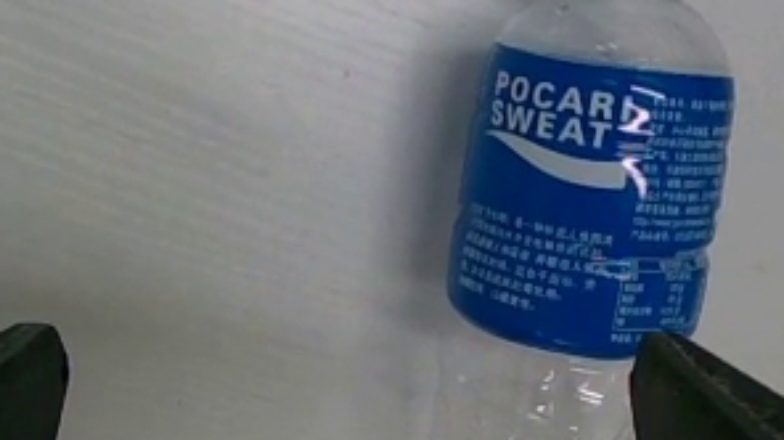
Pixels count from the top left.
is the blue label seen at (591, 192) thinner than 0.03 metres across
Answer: no
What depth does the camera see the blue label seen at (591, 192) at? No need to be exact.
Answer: The depth is 23 centimetres.
